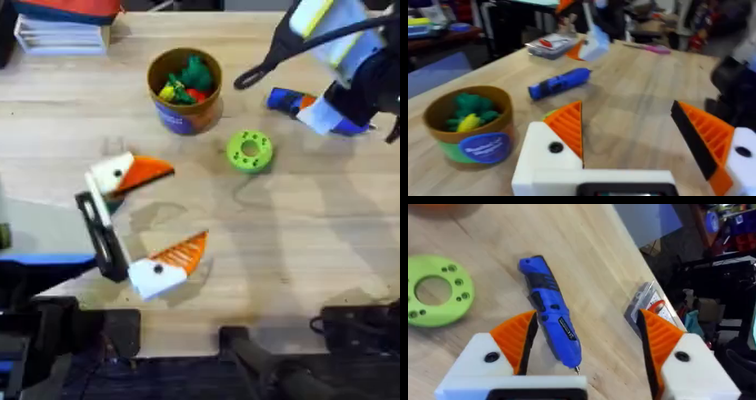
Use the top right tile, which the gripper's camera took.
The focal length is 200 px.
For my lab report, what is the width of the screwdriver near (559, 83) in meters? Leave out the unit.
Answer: 0.048
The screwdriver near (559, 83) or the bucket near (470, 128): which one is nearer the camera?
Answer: bucket
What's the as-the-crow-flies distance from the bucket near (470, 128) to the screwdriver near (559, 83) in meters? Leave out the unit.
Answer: 0.280
